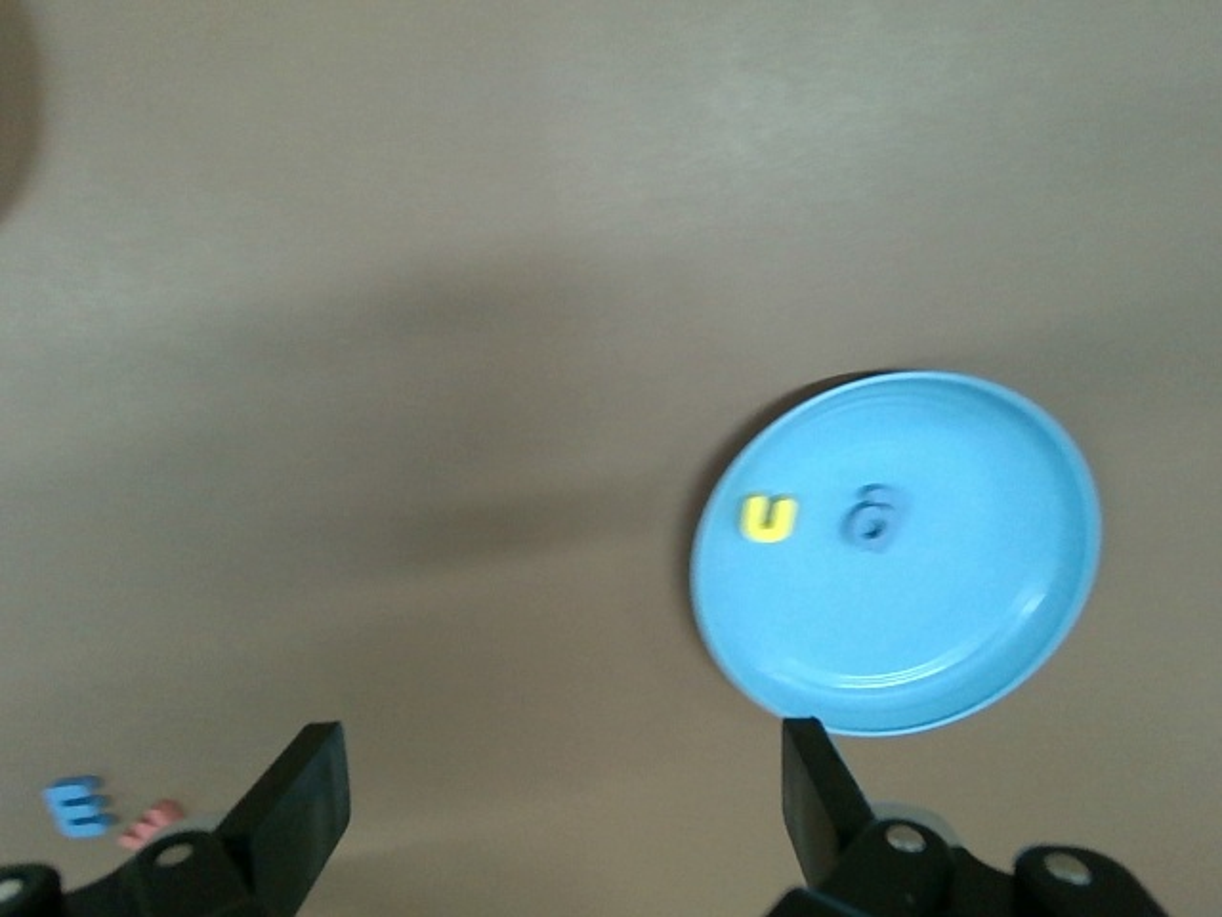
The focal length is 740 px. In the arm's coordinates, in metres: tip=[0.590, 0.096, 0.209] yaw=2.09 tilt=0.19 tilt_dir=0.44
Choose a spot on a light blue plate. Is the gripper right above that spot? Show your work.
Light blue plate: pixel (993, 572)
Going straight down, the gripper lands at: (595, 451)
Offset right in the picture ~ 0.207 m
Offset up in the picture ~ -0.067 m
Picture right, in the arm's axes = (cos(yaw), sin(yaw)) = (cos(2.09), sin(2.09)) = (-0.496, 0.868)
Picture up, in the arm's axes = (-sin(yaw), cos(yaw)) = (-0.868, -0.496)
Move = offset right * picture right + offset up * picture up = 0.207 * (-0.496, 0.868) + (-0.067) * (-0.868, -0.496) = (-0.045, 0.213) m
Target = tip + move = (0.590, 0.096) + (-0.045, 0.213) = (0.545, 0.309) m
Length of the move = sqrt((-0.045)**2 + 0.213**2) = 0.218 m
Lined up (within 0.02 m)? 0.218 >= 0.02, so no
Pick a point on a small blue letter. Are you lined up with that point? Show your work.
Small blue letter: pixel (875, 518)
Going straight down, the gripper lands at: (595, 451)
Offset right in the picture ~ 0.141 m
Offset up in the picture ~ -0.034 m
Picture right, in the arm's axes = (cos(yaw), sin(yaw)) = (cos(2.09), sin(2.09)) = (-0.496, 0.868)
Picture up, in the arm's axes = (-sin(yaw), cos(yaw)) = (-0.868, -0.496)
Move = offset right * picture right + offset up * picture up = 0.141 * (-0.496, 0.868) + (-0.034) * (-0.868, -0.496) = (-0.040, 0.139) m
Target = tip + move = (0.590, 0.096) + (-0.040, 0.139) = (0.550, 0.235) m
Length of the move = sqrt((-0.040)**2 + 0.139**2) = 0.145 m
Lined up (within 0.02 m)? 0.145 >= 0.02, so no
